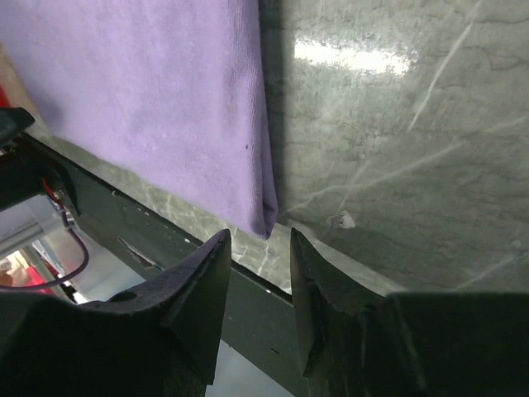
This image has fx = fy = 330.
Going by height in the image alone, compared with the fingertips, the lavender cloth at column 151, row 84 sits higher.
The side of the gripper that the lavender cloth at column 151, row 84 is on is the left.
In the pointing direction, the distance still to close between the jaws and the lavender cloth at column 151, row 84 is 5.8 cm.
